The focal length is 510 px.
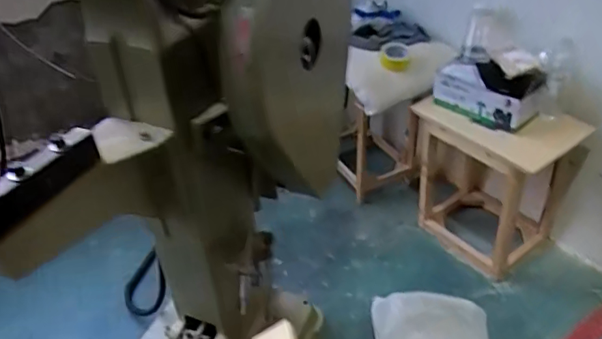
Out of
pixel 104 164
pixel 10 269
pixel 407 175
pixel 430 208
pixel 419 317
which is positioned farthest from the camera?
pixel 407 175

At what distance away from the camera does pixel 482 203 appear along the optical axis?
193.5cm

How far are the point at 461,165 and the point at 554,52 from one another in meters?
0.635

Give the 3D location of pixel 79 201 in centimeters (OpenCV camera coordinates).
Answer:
(-36.1, 5.3, 82.8)

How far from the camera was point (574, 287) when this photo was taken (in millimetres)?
1592

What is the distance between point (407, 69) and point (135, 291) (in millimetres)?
1154

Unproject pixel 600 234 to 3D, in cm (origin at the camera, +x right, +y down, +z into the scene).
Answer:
(97.2, 21.0, 165.0)

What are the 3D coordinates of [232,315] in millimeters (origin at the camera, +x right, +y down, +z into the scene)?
(-206, 436, 1522)

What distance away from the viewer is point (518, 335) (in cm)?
154.2

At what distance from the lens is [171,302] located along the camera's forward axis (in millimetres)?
1484

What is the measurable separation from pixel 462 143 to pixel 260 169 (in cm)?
74.4

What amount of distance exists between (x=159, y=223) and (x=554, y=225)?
1278 mm

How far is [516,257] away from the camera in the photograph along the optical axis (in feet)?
5.606

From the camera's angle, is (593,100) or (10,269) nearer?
(10,269)

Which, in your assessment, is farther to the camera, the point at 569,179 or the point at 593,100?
the point at 569,179

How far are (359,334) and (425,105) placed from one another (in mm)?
753

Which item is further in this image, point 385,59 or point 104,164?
point 385,59

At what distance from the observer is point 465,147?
60.37 inches

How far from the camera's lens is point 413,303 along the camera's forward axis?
1.362 meters

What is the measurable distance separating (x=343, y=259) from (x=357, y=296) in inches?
6.91

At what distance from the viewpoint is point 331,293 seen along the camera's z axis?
1.656m

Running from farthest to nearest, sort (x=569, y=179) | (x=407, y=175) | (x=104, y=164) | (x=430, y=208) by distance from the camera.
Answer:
(x=407, y=175) → (x=430, y=208) → (x=569, y=179) → (x=104, y=164)

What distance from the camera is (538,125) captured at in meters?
1.473
